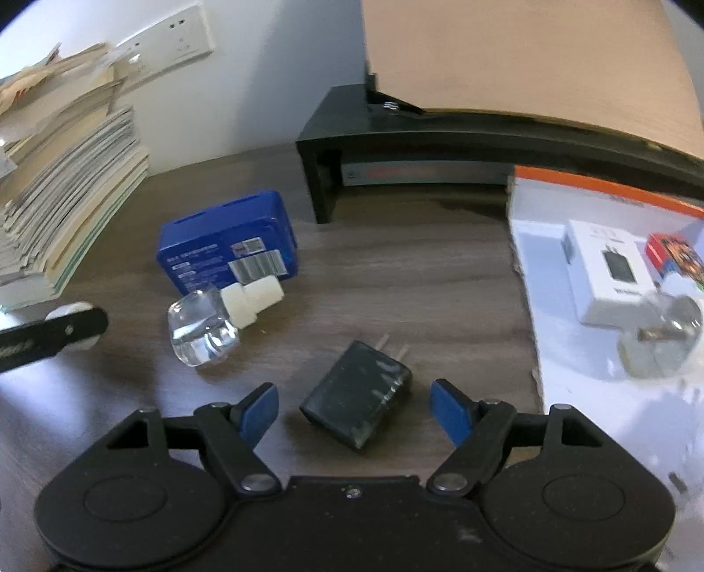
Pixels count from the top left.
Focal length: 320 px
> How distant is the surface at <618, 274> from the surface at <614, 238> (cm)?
3.9
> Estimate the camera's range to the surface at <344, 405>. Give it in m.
0.141
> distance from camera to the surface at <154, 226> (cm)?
32.1
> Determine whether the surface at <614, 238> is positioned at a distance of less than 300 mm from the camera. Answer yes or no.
Yes
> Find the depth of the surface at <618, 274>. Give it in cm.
15.5
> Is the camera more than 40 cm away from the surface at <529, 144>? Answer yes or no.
No
